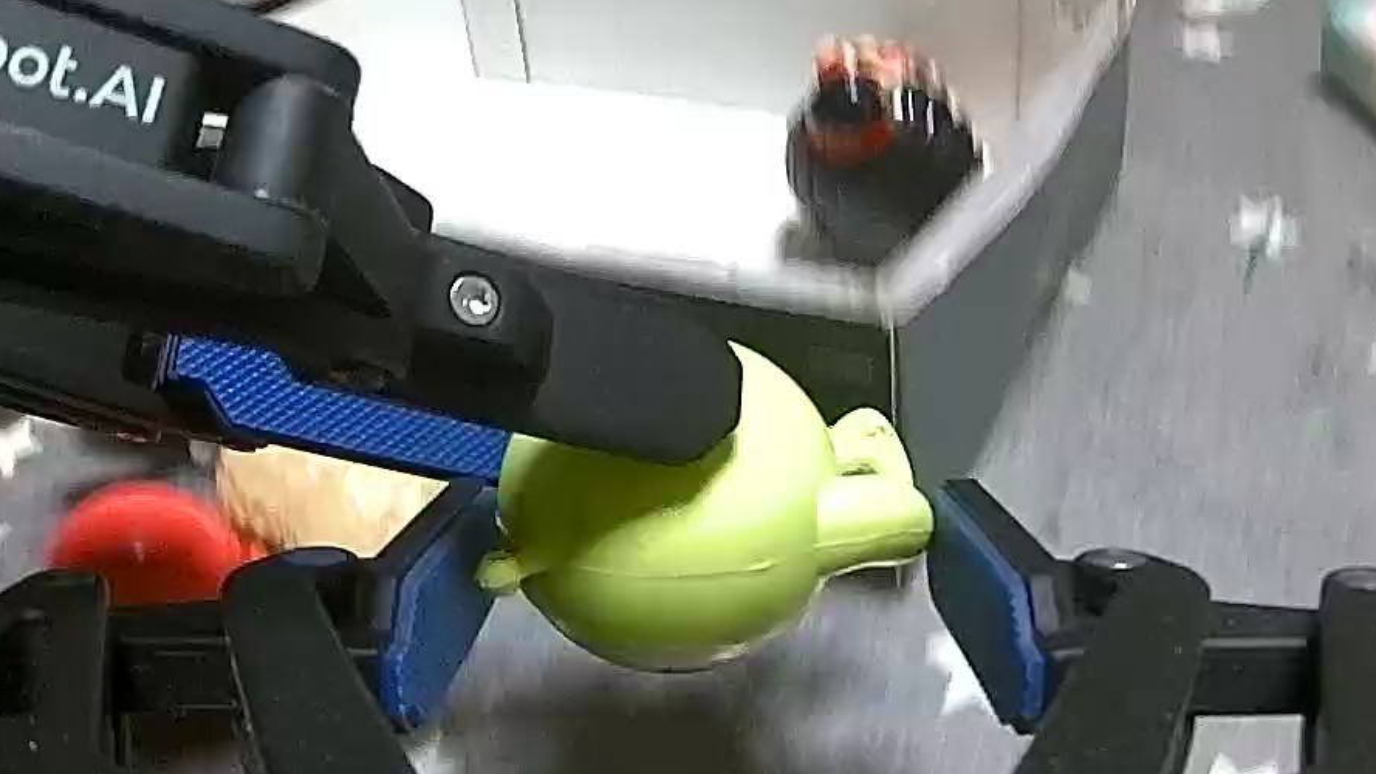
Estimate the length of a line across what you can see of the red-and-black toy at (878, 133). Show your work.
Physical span: about 5.0 cm
Endpoints: (794, 201), (943, 82)
Span in the image = sqrt((943 - 794)^2 + (201 - 82)^2) = 191 px
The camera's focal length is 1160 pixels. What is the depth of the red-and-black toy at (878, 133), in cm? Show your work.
Depth = focal length * physical span / span in the image = 1160 * 5.0 / 191 = 30.4 cm
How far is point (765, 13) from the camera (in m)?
0.403
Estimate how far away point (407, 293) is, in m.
0.106
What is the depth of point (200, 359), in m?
0.148
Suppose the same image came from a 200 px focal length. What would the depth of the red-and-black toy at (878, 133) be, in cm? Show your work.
Depth = focal length * physical span / span in the image = 200 * 5.0 / 191 = 5.2 cm
